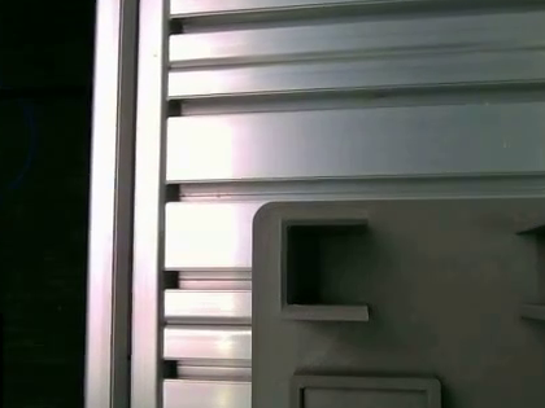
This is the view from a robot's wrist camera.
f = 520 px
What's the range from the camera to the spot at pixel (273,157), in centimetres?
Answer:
23 cm.
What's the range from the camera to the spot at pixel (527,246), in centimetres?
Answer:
21 cm.
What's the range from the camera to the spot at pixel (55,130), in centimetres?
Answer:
120 cm.
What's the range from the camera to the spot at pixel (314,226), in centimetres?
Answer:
21 cm.
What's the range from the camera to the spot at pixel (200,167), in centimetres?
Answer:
23 cm.
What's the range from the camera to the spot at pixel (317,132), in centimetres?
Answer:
22 cm.
